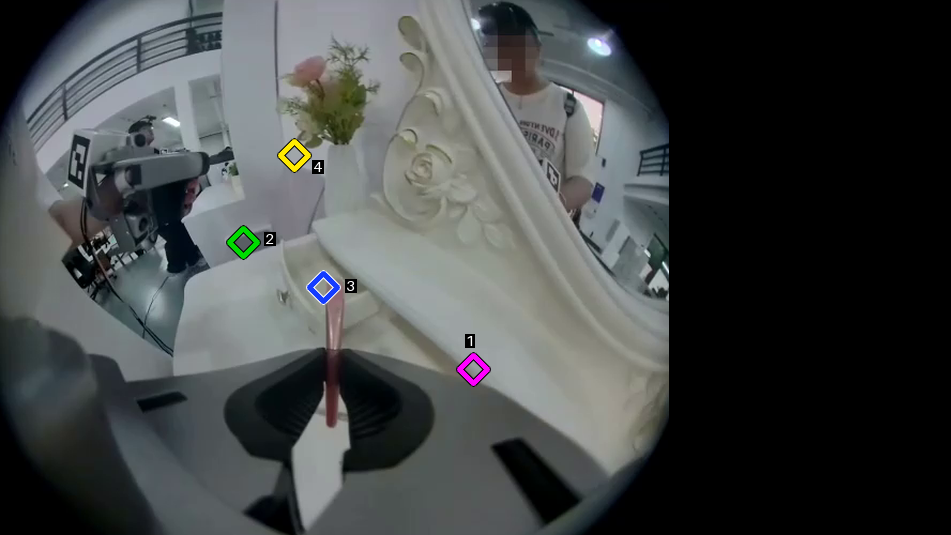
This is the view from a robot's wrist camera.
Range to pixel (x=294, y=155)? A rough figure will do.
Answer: 64 centimetres
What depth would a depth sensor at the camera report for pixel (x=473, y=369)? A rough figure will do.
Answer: 9 centimetres
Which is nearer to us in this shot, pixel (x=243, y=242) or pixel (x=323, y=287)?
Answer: Pixel (x=323, y=287)
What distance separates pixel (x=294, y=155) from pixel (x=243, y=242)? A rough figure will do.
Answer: 54 centimetres
